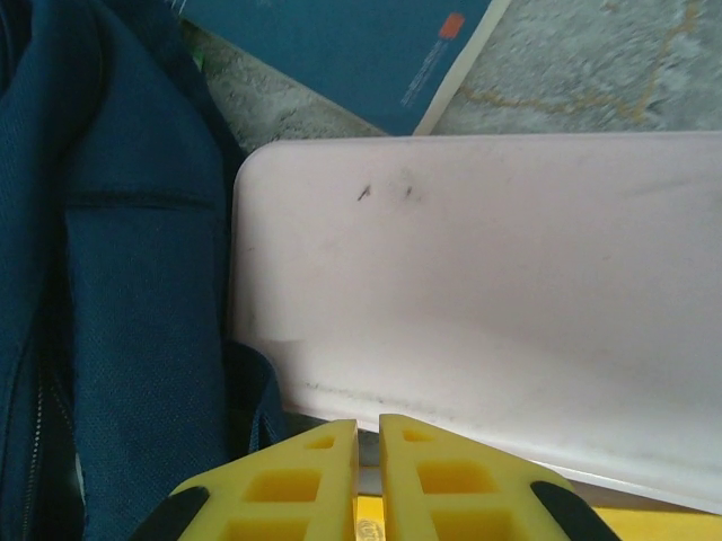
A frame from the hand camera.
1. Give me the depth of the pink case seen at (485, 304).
12 centimetres
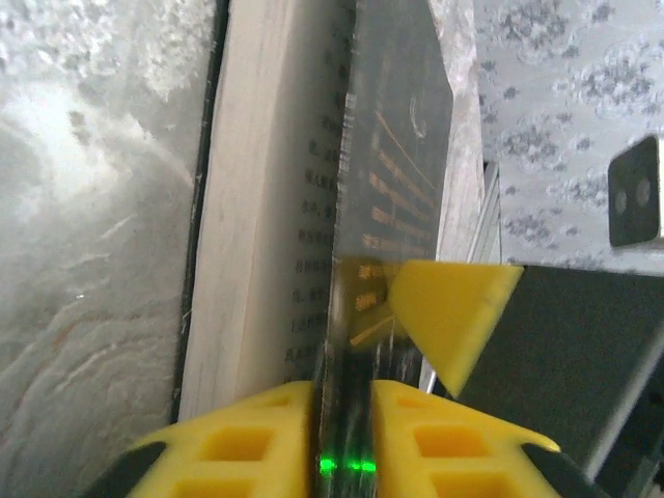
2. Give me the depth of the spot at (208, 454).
6 centimetres
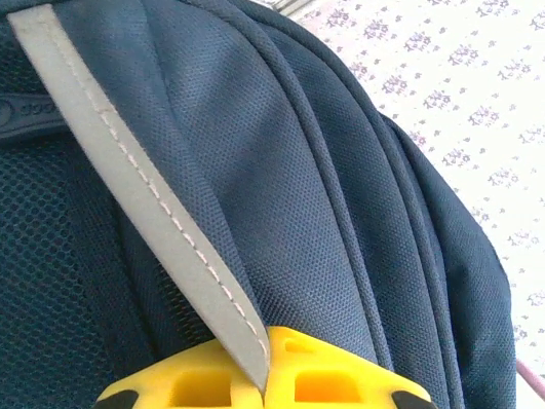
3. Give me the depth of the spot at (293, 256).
10 centimetres
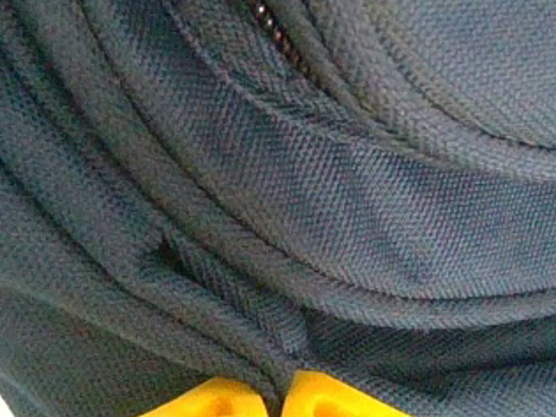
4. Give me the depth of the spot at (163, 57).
9 centimetres
